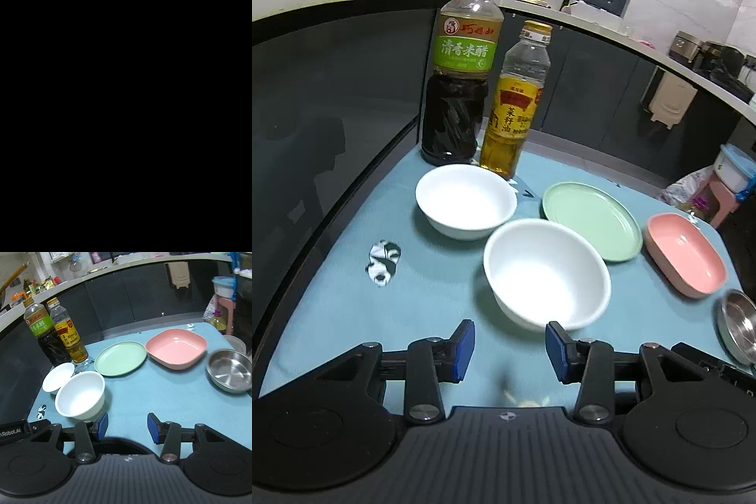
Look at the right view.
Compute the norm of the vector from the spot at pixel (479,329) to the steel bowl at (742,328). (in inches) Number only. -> 15.2
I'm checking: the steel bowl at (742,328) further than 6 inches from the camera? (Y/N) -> Y
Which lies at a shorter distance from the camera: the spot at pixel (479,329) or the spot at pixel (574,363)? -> spot at pixel (574,363)
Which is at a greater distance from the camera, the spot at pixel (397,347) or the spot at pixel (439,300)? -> spot at pixel (439,300)
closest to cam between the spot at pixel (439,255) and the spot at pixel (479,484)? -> spot at pixel (479,484)
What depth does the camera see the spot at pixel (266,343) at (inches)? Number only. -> 10.3
